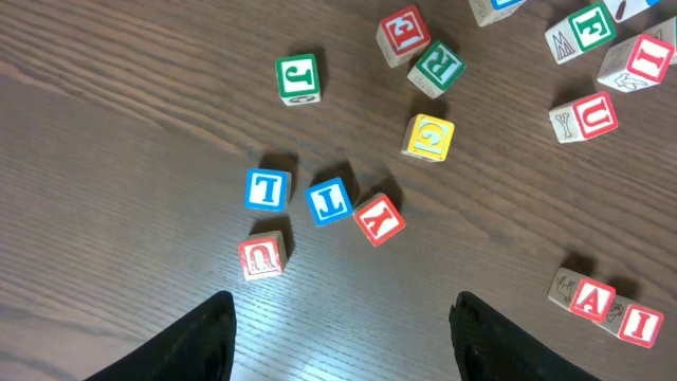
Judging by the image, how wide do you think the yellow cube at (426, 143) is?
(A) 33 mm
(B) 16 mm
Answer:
A
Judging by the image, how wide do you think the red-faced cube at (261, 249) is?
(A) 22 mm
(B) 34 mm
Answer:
B
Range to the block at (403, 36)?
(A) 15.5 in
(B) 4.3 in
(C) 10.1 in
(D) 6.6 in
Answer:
C
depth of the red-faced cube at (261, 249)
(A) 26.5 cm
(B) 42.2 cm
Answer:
A
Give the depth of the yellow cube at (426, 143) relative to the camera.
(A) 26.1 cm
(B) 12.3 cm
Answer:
A
